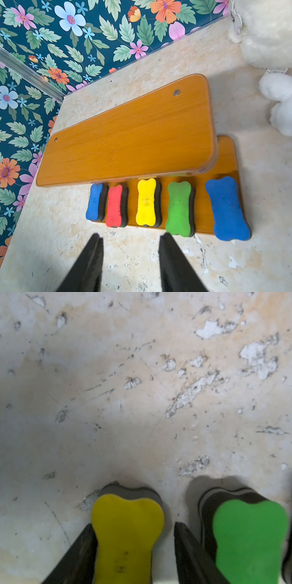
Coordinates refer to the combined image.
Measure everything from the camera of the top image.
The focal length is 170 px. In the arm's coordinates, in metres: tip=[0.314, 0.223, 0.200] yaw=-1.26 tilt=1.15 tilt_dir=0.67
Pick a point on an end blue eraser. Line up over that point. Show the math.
End blue eraser: at (227, 207)
Where the gripper would land: (217, 253)
Gap right in the picture: about 0.030 m
Gap up in the picture: about 0.045 m
Picture right, in the arm's axes = (cos(yaw), sin(yaw)) = (cos(-1.26), sin(-1.26)) = (0.306, -0.952)
Picture up, in the arm's axes = (-sin(yaw), cos(yaw)) = (0.952, 0.306)
Move = gap right * picture right + gap up * picture up = 0.030 * (0.306, -0.952) + 0.045 * (0.952, 0.306) = (0.052, -0.015) m
New position = tip + move = (0.314, 0.223) + (0.052, -0.015) = (0.366, 0.208) m
Distance to move = sqrt(0.052^2 + (-0.015)^2) = 0.054 m
Lined up before moving (within 0.02 m)? 0.054 >= 0.02, so no
